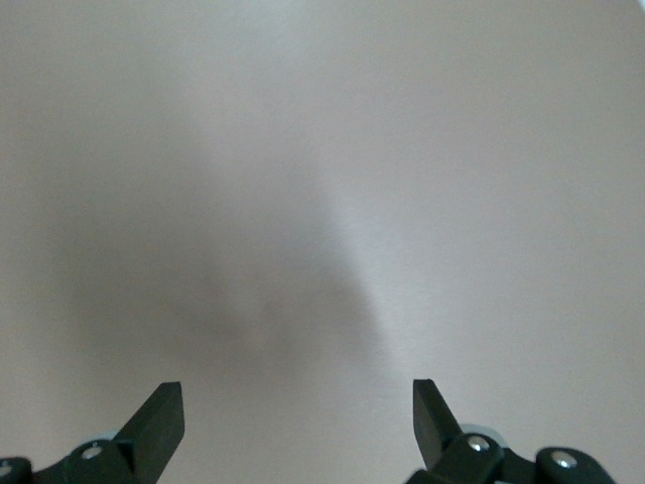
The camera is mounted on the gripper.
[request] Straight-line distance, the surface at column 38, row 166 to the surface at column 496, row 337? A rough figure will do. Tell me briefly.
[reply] 43 cm or so.
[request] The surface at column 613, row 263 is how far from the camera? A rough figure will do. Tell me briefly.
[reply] Roughly 33 cm from the viewpoint.
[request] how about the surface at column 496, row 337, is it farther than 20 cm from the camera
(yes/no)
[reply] Yes.
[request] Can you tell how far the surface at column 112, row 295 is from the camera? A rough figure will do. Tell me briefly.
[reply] Approximately 33 cm.
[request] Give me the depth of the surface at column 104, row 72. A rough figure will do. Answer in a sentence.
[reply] It's roughly 36 cm from the lens.
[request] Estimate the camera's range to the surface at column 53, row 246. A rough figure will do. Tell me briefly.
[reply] 34 cm from the camera.
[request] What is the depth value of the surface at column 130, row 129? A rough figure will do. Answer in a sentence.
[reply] I'd estimate 35 cm.
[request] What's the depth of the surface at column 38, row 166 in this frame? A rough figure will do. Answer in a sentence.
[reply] It's roughly 35 cm from the lens.
